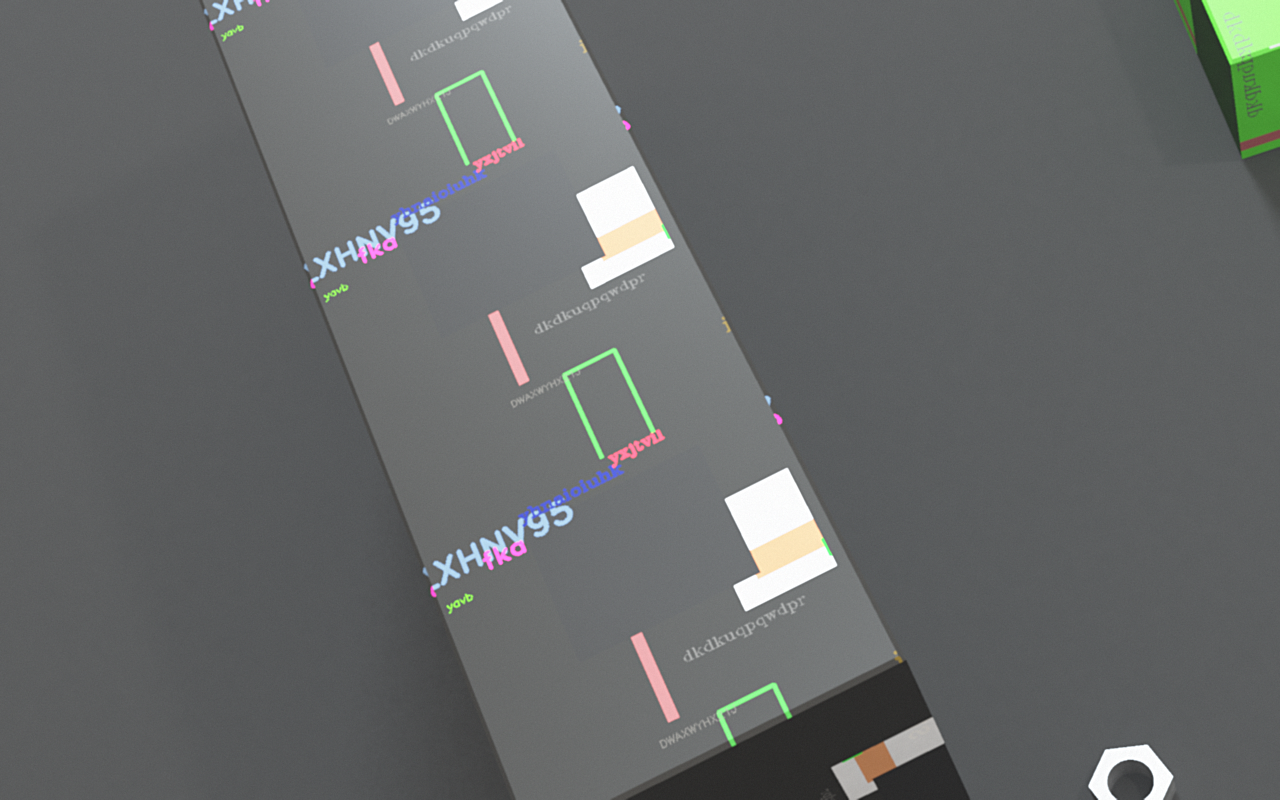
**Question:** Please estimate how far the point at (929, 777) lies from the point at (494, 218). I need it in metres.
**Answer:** 0.124

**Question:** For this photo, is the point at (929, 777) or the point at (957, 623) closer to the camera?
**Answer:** point at (929, 777)

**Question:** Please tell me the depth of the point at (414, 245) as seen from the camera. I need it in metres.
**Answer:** 0.440

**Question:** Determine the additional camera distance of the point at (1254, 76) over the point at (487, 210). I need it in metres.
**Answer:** 0.160

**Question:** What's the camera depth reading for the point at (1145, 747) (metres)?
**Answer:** 0.550

